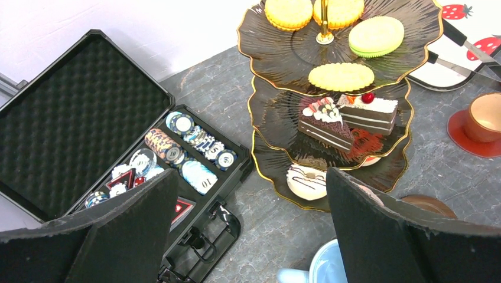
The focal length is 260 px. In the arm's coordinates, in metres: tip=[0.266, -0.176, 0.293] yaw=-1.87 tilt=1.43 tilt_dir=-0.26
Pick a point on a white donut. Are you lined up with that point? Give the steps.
White donut: at (306, 181)
Going straight down, the gripper lands at: (304, 248)
Gap right in the image ≈ 0.017 m
Gap up in the image ≈ 0.084 m
Image right, in the arm's axes = (cos(yaw), sin(yaw)) = (cos(-1.87), sin(-1.87)) = (-0.295, -0.956)
Image up, in the arm's axes = (-sin(yaw), cos(yaw)) = (0.956, -0.295)
Move = gap right × image right + gap up × image up = 0.017 × (-0.295, -0.956) + 0.084 × (0.956, -0.295) = (0.075, -0.041) m
Target = tip + move = (0.266, -0.176) + (0.075, -0.041) = (0.341, -0.217) m
Distance to move = √(0.075² + (-0.041)²) = 0.085 m
Lined up (within 0.02 m)? 0.085 ≥ 0.02, so no
